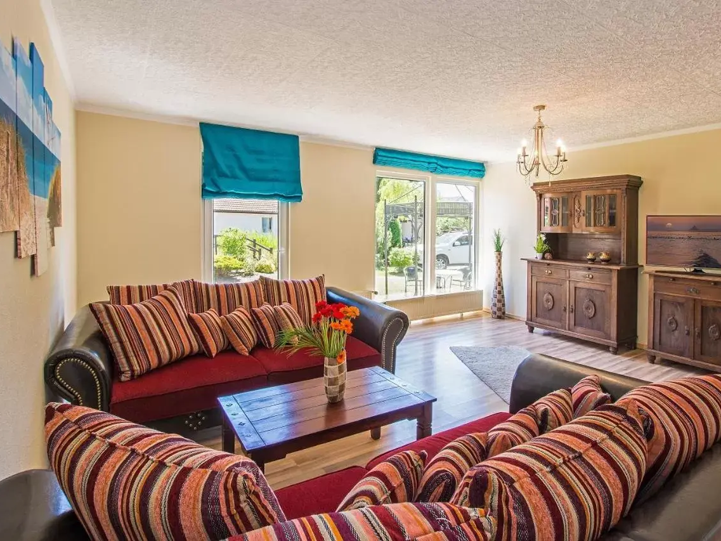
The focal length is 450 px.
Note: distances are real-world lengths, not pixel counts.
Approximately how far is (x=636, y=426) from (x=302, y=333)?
1.66 meters

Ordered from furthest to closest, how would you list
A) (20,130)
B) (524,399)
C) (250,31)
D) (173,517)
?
(250,31)
(524,399)
(20,130)
(173,517)

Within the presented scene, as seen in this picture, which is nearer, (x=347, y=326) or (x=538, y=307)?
(x=347, y=326)

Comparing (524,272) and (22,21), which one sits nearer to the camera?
(22,21)

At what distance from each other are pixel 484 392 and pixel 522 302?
3.09 m

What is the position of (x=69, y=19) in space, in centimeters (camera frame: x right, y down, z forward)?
(-149, -129, 235)

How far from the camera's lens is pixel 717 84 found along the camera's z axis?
3.10 meters

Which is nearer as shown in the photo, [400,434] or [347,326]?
[347,326]

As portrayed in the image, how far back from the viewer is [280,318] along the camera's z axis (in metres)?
3.38

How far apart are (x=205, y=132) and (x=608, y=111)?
12.2 feet

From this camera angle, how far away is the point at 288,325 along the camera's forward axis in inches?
132

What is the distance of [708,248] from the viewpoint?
4.12 meters

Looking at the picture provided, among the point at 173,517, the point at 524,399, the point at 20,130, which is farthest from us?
the point at 524,399

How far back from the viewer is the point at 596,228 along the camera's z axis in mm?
5006

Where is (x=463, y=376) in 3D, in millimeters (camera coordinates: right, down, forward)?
(917, 945, 3990)

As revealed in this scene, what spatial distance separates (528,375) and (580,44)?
1.86 m

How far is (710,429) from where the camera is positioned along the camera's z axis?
3.80ft

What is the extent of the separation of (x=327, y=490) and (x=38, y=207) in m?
1.68

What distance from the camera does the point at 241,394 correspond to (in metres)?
2.40

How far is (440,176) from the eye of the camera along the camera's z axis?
634 centimetres

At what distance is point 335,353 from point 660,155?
441cm

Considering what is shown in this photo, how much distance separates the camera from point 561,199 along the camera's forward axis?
17.6 ft

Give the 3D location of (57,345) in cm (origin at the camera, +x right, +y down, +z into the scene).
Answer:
(-154, 38, 233)
